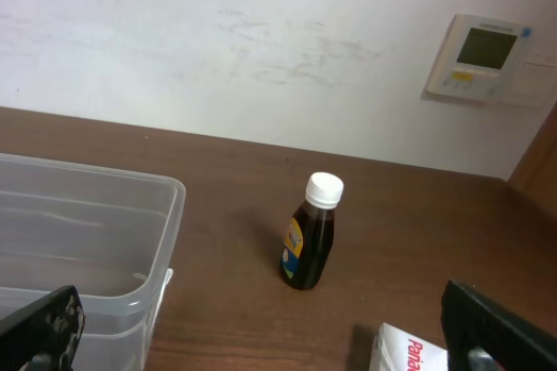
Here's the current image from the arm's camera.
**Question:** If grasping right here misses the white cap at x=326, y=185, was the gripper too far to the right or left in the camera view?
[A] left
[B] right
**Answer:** [A]

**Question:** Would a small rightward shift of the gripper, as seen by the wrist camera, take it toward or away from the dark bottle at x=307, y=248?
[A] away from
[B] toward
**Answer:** [B]

